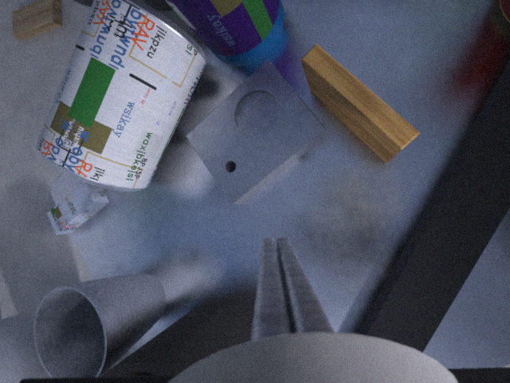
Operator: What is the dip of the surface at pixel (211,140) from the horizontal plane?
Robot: 0°
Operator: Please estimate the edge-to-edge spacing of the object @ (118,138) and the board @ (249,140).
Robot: 1 centimetre
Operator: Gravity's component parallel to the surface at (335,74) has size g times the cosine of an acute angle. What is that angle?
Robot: 90°
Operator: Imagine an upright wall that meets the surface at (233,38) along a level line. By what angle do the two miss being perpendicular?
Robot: 90°
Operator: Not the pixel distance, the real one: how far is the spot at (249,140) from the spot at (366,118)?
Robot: 8 centimetres
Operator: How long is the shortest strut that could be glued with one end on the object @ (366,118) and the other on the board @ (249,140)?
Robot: 1 centimetre
